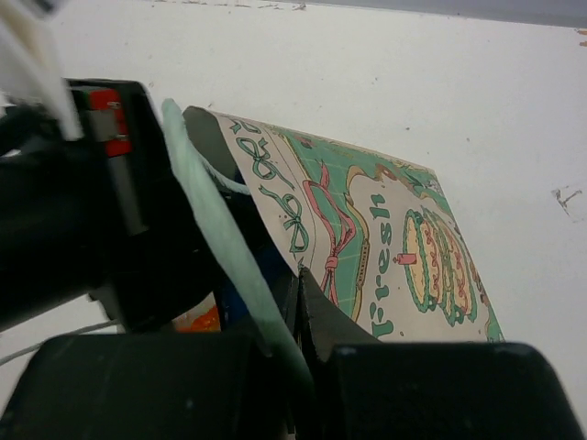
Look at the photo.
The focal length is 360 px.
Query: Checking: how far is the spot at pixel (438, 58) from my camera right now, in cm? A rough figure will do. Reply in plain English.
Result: The estimated depth of the spot at pixel (438, 58) from the camera is 49 cm.
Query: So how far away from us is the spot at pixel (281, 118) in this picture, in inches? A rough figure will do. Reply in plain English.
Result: Measured from the camera, the spot at pixel (281, 118) is 18 in away.
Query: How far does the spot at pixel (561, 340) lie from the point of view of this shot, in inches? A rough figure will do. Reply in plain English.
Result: The spot at pixel (561, 340) has a depth from the camera of 15 in.
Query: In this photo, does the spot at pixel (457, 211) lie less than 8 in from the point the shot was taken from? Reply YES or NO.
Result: NO
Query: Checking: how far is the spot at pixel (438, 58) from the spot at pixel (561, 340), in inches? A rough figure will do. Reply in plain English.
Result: The real-world distance between the spot at pixel (438, 58) and the spot at pixel (561, 340) is approximately 15 in.
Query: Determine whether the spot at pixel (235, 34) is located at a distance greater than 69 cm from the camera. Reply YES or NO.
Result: NO
